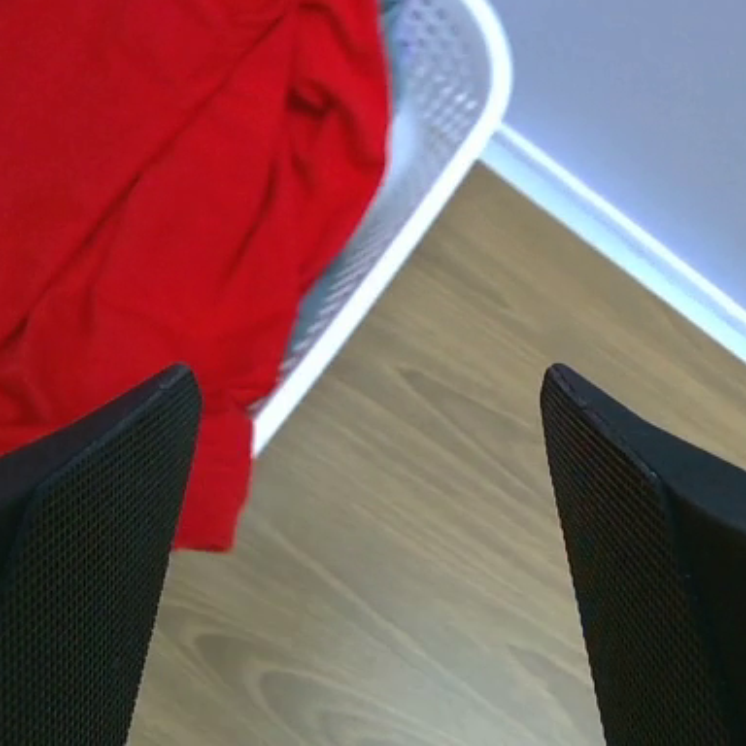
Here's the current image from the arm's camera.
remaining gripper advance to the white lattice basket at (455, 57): 27.8cm
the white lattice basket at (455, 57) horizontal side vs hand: right
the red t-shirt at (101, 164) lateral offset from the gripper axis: left 12.2cm
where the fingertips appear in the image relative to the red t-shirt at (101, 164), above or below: below
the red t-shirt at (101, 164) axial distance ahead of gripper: 17.2cm
